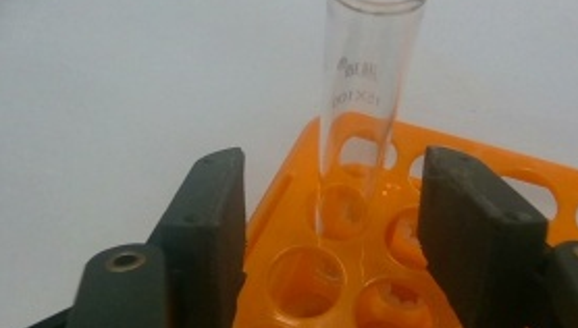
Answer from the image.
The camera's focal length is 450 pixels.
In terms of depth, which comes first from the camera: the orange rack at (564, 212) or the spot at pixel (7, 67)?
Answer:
Looks like the orange rack at (564, 212).
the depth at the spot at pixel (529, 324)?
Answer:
Approximately 2.8 in.
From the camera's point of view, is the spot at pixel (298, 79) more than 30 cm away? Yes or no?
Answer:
No.
